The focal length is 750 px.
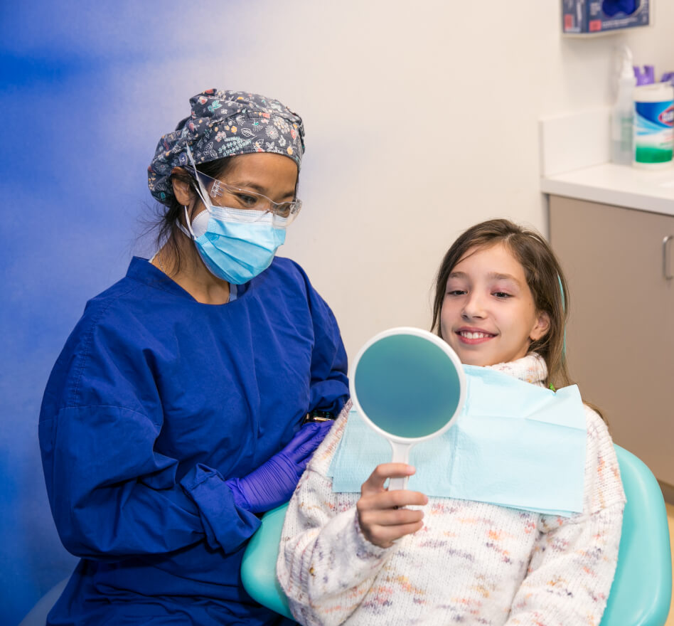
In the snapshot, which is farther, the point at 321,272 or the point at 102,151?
the point at 321,272

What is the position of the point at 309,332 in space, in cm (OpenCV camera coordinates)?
(-5, 4, 148)

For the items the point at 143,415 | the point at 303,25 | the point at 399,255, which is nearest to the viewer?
the point at 143,415

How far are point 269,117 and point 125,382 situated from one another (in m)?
0.50

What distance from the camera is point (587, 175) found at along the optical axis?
7.63 ft

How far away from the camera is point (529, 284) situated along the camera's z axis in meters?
1.37

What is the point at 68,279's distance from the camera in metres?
1.63

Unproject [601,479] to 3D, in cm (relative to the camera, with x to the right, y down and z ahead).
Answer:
(41, 26, 115)

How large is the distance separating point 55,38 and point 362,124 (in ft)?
2.55

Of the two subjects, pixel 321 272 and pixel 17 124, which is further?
pixel 321 272

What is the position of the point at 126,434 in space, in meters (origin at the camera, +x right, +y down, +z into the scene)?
(-0.32, 0.19, 1.15)

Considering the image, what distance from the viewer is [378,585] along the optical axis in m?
1.10

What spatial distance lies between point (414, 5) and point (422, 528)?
1.41 meters

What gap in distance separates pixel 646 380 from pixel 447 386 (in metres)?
1.49

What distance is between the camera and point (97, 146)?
1.60 m

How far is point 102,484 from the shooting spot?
1.15 meters

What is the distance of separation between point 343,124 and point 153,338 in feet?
3.06

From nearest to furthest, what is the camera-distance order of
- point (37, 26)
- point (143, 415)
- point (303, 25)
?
1. point (143, 415)
2. point (37, 26)
3. point (303, 25)

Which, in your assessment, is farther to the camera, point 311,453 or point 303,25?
point 303,25

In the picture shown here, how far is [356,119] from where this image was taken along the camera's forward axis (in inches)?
76.5

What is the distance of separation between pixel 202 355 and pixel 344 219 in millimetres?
830

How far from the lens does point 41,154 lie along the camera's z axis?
1.54m

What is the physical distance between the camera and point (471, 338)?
1.33m
